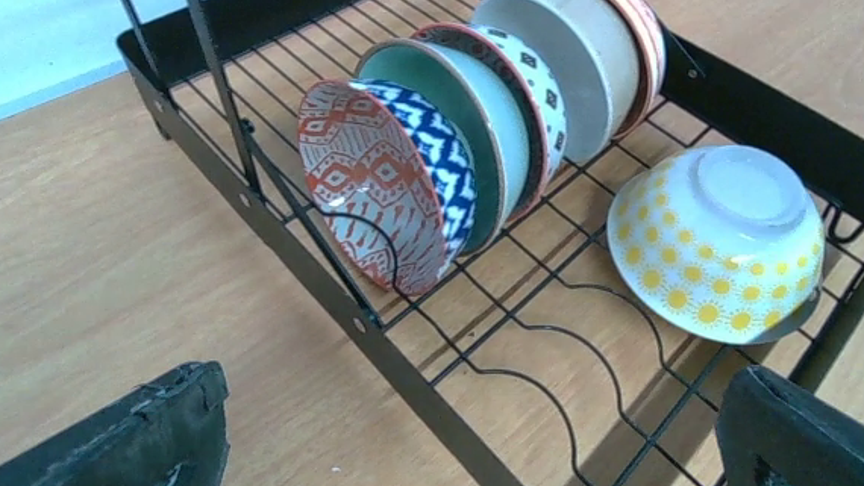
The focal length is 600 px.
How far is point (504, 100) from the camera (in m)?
0.285
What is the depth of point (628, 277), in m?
0.322
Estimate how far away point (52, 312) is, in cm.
31.9
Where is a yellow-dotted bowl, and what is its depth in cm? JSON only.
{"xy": [719, 241], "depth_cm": 28.8}
